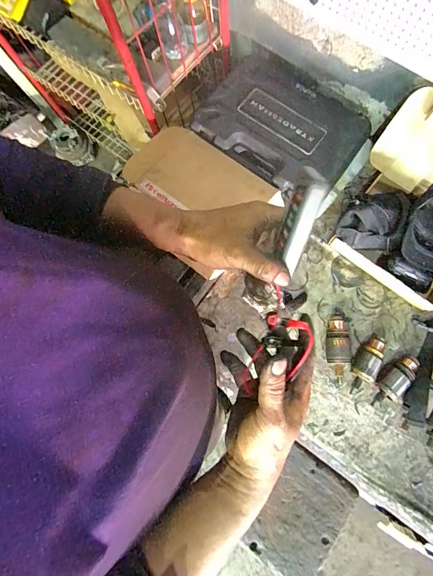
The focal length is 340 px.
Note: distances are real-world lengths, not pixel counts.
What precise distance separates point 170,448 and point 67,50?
0.967 meters

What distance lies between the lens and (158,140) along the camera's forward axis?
79.8cm

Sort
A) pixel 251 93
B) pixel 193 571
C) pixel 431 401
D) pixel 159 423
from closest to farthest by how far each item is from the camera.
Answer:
pixel 159 423 → pixel 193 571 → pixel 431 401 → pixel 251 93

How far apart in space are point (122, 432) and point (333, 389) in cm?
61.6

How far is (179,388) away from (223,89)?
740 millimetres

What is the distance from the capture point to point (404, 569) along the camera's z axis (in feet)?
3.903

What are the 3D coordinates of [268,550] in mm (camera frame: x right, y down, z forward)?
(121, 558, 796)

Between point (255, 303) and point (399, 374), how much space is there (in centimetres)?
33.7

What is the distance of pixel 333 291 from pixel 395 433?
12.86 inches

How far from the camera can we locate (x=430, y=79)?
1.909 ft

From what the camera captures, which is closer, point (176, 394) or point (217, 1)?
point (176, 394)

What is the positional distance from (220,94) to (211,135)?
108 millimetres

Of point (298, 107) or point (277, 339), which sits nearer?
point (277, 339)

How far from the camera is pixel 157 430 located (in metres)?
0.266

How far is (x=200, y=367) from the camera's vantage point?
1.068 ft

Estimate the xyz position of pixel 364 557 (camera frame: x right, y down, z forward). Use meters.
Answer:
(0.507, 0.896, 1.210)

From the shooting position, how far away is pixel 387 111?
755 mm

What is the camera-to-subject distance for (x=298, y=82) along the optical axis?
78.7 cm

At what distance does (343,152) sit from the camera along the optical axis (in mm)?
749

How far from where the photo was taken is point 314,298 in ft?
2.583

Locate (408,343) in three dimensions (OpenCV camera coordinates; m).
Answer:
(0.444, 0.123, 0.760)

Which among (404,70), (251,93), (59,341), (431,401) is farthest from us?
(251,93)

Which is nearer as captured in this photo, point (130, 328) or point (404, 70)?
point (130, 328)
